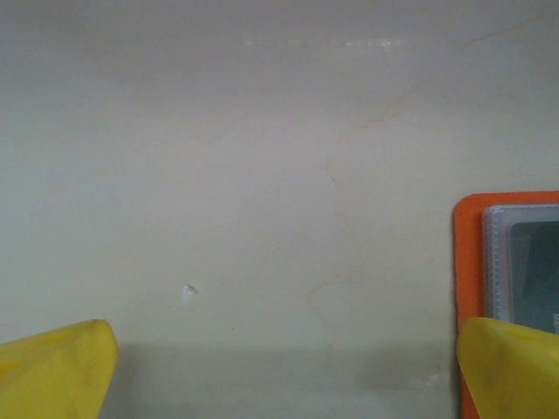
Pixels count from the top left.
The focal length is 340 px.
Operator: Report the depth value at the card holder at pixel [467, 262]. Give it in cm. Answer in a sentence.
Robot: From where the picture was taken, the card holder at pixel [467, 262] is about 11.3 cm away.
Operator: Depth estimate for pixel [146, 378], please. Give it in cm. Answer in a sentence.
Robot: Pixel [146, 378] is at a depth of 11.3 cm.
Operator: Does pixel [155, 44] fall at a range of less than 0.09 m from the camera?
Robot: No.
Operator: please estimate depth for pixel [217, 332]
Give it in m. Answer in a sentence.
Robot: Pixel [217, 332] has a depth from the camera of 0.113 m.
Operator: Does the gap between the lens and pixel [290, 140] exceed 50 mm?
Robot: Yes.
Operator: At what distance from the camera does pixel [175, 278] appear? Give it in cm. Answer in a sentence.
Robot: The estimated depth of pixel [175, 278] from the camera is 11.3 cm.
